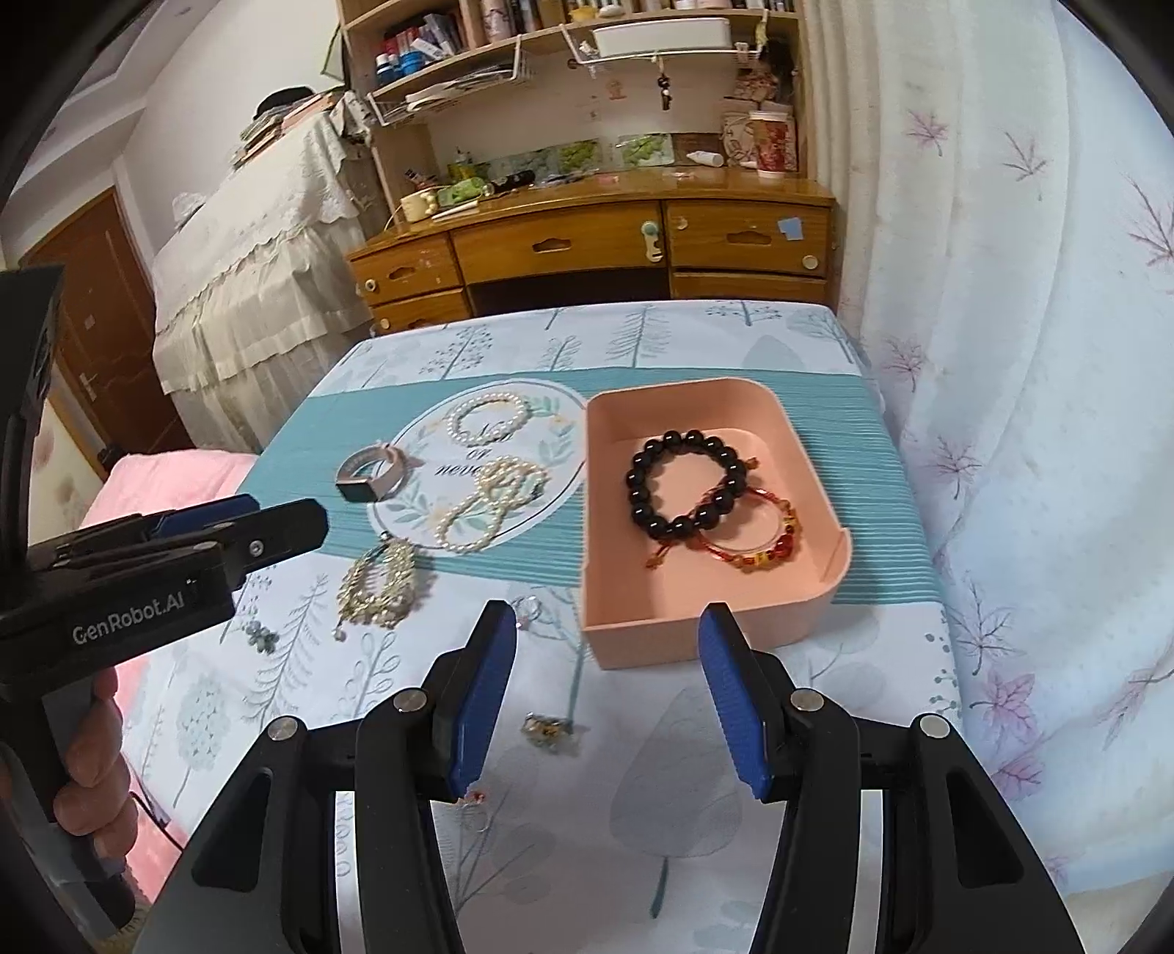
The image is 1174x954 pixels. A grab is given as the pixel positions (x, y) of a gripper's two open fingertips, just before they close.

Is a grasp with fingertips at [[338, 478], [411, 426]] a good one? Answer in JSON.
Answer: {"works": false, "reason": "slips"}

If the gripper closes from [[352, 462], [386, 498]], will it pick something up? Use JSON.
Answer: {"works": true}

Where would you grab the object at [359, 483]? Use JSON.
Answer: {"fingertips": [[334, 505], [411, 447]]}

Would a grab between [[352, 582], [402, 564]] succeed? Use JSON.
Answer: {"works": false, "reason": "too_narrow"}

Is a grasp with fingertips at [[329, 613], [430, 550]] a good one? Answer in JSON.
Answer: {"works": true}

